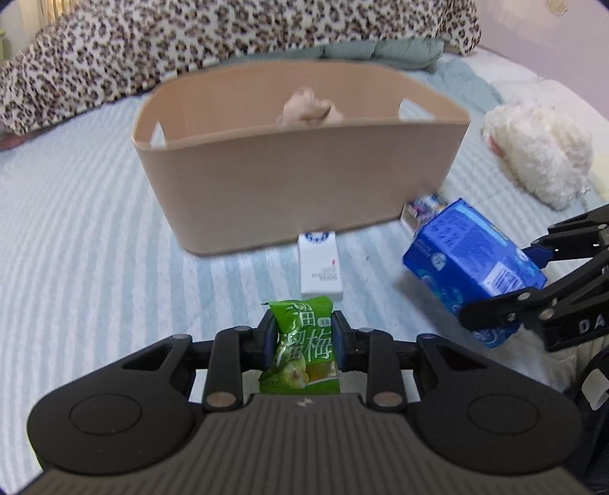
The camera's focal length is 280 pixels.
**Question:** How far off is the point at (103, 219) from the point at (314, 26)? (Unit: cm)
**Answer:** 59.3 centimetres

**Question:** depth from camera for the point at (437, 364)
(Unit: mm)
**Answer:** 72 millimetres

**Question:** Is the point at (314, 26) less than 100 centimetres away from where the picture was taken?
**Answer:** Yes

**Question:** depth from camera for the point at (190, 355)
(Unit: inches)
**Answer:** 3.4 inches

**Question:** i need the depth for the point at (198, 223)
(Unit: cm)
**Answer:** 20.5 centimetres

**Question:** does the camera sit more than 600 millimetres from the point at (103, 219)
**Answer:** No

